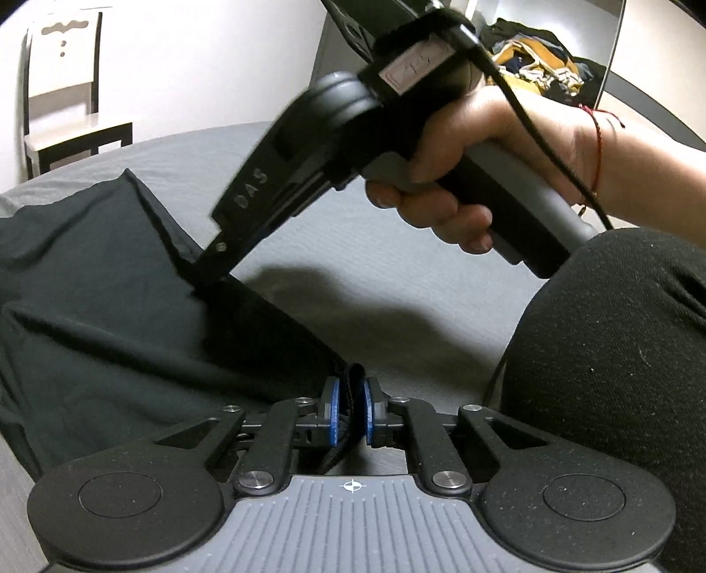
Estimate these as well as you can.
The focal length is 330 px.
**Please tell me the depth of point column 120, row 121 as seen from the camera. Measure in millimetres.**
817mm

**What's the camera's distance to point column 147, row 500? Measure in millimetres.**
48mm

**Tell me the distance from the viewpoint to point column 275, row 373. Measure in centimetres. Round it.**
19cm

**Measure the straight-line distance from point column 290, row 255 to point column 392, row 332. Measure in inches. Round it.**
5in

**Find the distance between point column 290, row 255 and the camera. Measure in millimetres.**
307mm

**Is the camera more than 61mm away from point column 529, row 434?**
yes

